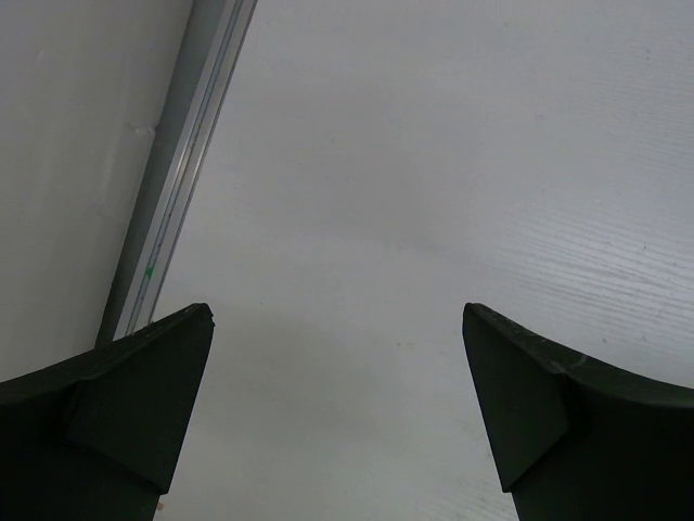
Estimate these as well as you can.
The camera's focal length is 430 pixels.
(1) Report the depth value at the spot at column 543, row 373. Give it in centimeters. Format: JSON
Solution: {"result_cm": 8.7}
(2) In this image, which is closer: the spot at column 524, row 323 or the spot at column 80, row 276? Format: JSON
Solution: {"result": "spot at column 524, row 323"}
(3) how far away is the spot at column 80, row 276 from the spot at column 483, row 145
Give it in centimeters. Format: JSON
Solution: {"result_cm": 36.5}
